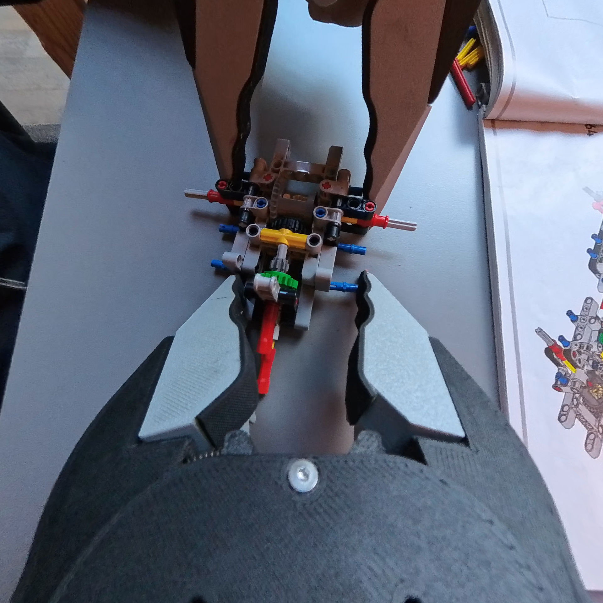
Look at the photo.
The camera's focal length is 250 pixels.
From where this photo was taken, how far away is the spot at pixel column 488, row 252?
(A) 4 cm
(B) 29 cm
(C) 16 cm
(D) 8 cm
(C) 16 cm
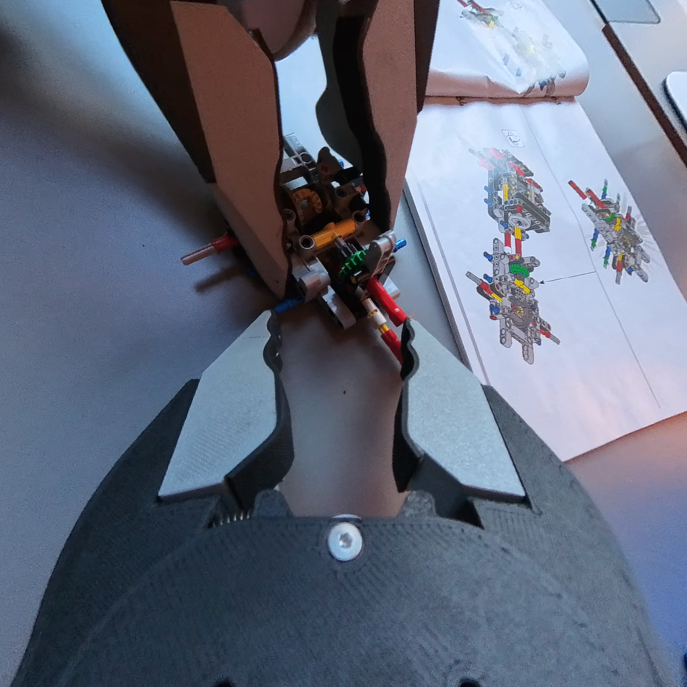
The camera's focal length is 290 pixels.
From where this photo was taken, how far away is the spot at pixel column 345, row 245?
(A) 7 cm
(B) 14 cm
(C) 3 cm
(B) 14 cm
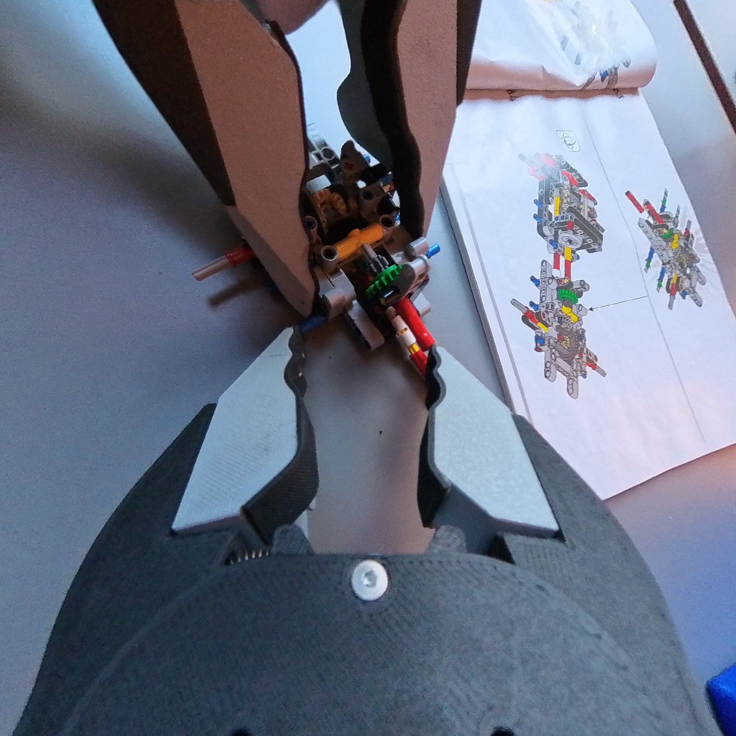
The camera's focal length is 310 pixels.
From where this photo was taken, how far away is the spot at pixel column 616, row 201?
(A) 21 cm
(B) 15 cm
(A) 21 cm
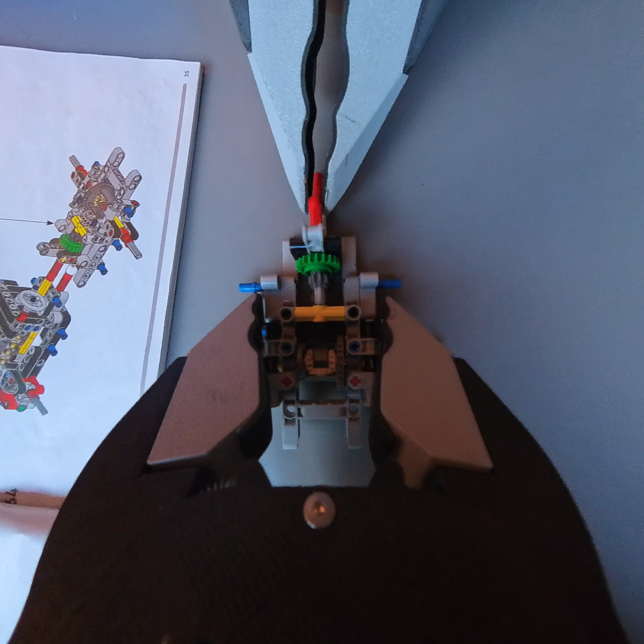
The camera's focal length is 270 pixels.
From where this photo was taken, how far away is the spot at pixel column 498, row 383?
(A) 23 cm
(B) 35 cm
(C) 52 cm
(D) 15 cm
(D) 15 cm
